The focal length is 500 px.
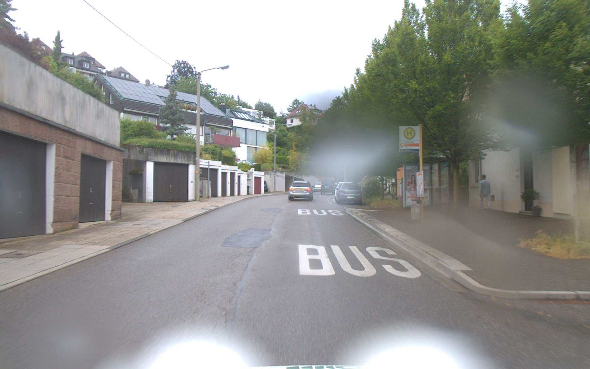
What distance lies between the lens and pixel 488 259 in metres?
9.25

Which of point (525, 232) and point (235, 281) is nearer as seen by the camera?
point (235, 281)

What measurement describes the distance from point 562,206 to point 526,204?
300 cm

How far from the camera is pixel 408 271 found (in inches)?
351

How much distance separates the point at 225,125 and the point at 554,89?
57967 millimetres

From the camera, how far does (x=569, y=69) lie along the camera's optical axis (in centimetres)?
1009

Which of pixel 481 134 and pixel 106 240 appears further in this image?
pixel 481 134

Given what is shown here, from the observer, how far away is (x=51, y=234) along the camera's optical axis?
13186 millimetres

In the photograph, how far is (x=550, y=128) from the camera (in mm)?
10583

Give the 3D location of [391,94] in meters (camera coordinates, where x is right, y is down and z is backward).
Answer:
(3.31, -2.97, -17.88)

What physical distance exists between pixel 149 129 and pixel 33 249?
25.7 metres

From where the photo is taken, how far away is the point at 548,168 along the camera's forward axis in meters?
18.6

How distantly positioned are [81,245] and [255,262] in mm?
4290

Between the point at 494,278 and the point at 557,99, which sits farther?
the point at 557,99

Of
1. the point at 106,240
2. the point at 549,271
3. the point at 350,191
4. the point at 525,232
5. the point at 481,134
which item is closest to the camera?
the point at 549,271

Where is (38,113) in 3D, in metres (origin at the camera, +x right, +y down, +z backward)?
(-6.71, -1.68, -12.75)

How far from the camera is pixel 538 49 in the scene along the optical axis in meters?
10.7

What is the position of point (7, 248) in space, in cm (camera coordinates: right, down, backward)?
(-608, 133, -1031)

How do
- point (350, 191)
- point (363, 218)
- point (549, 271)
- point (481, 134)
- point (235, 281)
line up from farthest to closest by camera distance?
point (350, 191)
point (363, 218)
point (481, 134)
point (549, 271)
point (235, 281)

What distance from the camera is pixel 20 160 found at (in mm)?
12151

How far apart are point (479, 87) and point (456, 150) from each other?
3.12 m

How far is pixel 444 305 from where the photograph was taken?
6415mm

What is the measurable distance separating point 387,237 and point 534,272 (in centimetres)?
641
